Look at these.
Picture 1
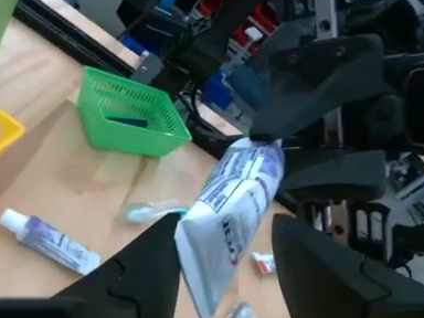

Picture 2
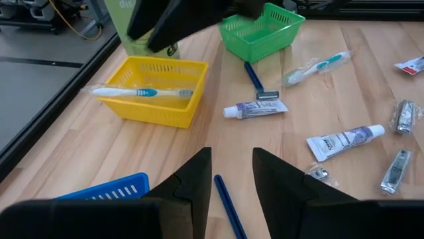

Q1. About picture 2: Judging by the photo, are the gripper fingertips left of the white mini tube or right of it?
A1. Left

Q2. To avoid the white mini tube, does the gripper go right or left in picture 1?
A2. Right

